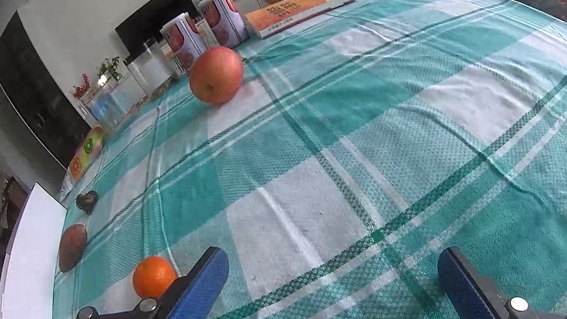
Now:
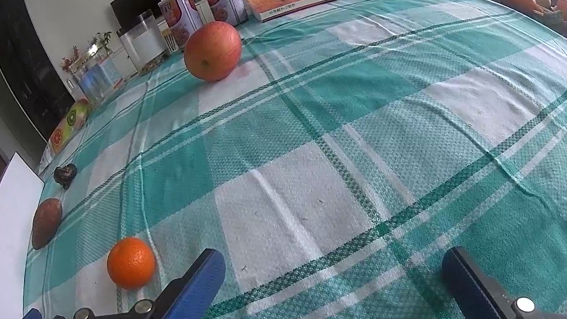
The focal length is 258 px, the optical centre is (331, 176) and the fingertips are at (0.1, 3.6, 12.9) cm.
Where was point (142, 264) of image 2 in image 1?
[164, 279]
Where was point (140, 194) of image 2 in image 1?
[160, 216]
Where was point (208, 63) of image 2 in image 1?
[212, 87]
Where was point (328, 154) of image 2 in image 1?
[327, 167]
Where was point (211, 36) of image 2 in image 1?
[213, 61]
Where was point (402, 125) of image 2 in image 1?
[395, 133]
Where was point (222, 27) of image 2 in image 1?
[222, 51]
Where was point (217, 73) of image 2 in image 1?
[222, 96]
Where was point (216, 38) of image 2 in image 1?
[217, 63]
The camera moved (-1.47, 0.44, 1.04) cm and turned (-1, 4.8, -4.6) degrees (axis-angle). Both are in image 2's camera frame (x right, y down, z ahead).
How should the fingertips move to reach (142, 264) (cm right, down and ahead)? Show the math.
Match in image 1: (164, 279)
Lens distortion: too large to triangulate
Estimated depth ≈ 11.3 cm
Right of the camera ≈ -11.0 cm
Down from the camera ≈ 5.1 cm
Offset = (right, down, depth) - fingertips = (-11.0, 5.1, 11.3) - (0.1, 3.6, 12.9) = (-11.1, 1.5, -1.6) cm
Between the fingers? no
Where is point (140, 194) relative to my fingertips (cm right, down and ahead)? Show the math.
Match in image 1: (160, 216)
Lens distortion: too large to triangulate
Estimated depth ≈ 17.0 cm
Right of the camera ≈ -15.8 cm
Down from the camera ≈ 1.5 cm
Offset = (right, down, depth) - fingertips = (-15.8, 1.5, 17.0) - (0.1, 3.6, 12.9) = (-15.9, -2.1, 4.1) cm
Between the fingers? no
